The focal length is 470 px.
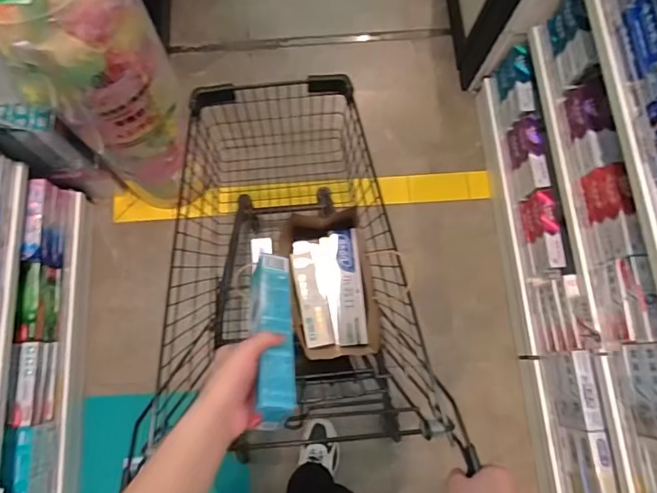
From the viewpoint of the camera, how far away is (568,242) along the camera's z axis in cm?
128.3

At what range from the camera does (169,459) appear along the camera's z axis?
1.423 feet

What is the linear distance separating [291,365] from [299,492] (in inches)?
35.86

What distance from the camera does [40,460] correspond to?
3.892 ft

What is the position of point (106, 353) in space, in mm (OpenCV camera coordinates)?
(-721, 348, 1487)

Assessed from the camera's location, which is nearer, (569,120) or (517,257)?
(569,120)

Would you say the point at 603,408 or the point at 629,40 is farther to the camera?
the point at 603,408

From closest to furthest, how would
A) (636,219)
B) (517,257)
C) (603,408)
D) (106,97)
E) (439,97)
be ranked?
(106,97) → (636,219) → (603,408) → (517,257) → (439,97)

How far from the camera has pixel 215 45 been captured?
1741 mm

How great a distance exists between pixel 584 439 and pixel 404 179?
909 millimetres

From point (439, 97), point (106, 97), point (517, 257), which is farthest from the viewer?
point (439, 97)

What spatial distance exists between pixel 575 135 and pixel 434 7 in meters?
0.90

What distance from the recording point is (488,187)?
1673 millimetres

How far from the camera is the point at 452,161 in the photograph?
5.631ft

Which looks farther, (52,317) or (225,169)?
(52,317)

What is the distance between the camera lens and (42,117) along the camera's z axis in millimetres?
1134

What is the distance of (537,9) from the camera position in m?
1.33

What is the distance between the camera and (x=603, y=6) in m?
1.10

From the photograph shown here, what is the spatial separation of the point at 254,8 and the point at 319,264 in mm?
1065

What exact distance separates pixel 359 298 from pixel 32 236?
909 mm

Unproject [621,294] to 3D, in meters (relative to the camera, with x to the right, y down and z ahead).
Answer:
(0.657, 0.108, 1.113)

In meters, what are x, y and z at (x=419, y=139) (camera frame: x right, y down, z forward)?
(0.323, -0.382, 1.713)

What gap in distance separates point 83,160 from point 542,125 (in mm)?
1336
